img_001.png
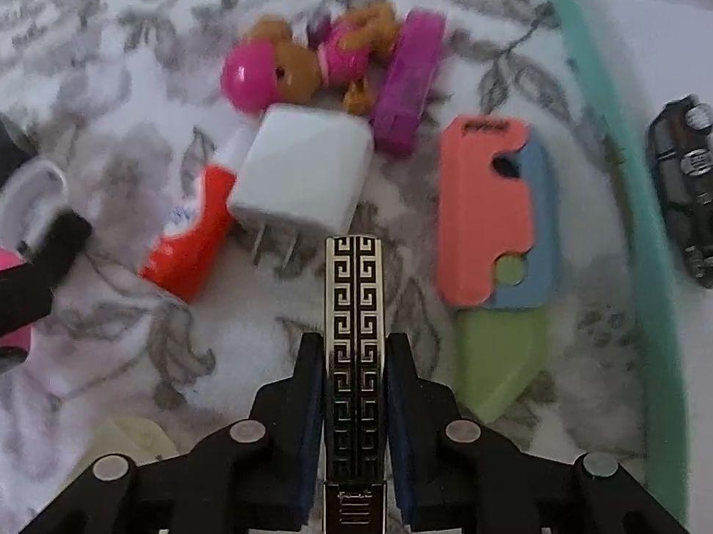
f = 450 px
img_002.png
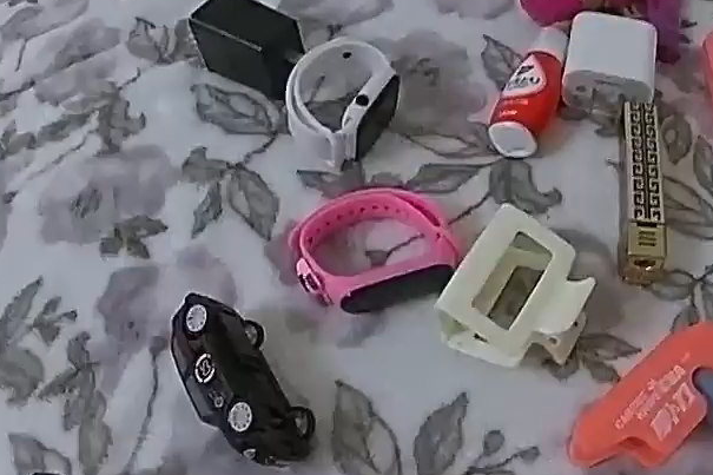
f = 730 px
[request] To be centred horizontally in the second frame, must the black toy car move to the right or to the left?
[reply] Right
